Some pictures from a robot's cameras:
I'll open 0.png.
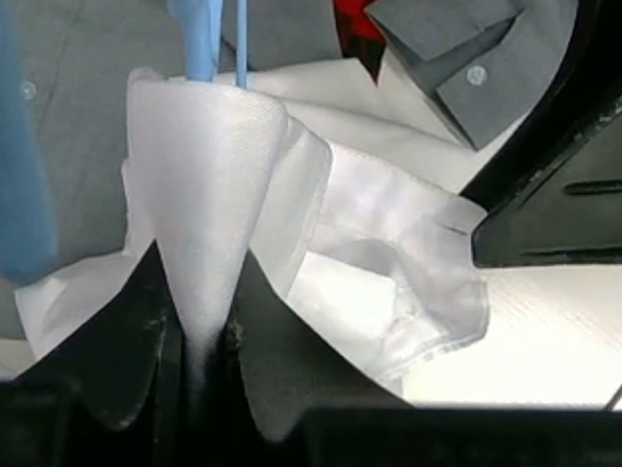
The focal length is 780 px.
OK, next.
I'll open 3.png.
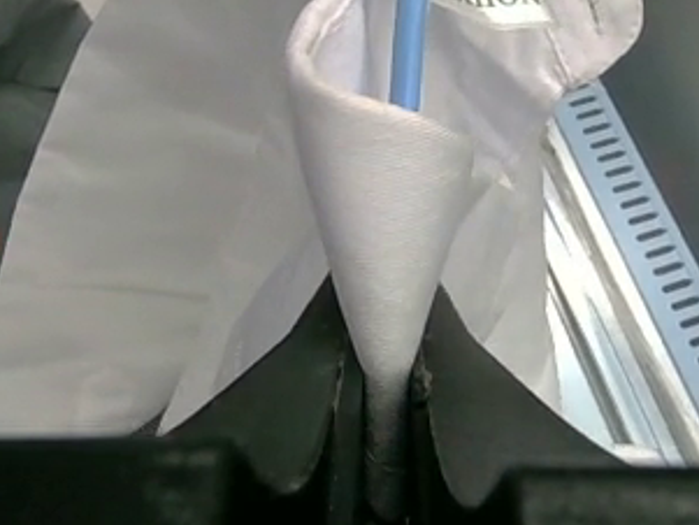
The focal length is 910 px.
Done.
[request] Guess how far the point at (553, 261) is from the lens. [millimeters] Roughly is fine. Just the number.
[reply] 520
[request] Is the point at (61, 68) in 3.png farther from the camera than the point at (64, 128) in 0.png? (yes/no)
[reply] yes
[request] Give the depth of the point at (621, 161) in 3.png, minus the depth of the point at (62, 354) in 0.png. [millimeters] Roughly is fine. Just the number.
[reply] 456
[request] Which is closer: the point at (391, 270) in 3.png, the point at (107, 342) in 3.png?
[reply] point at (391, 270) in 3.png
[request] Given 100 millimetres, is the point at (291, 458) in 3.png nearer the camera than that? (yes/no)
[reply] yes
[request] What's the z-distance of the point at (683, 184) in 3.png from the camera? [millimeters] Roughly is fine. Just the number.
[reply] 536
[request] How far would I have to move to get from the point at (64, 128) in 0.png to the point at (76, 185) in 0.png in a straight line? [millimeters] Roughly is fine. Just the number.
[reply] 35
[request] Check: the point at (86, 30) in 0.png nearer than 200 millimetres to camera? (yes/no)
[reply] no
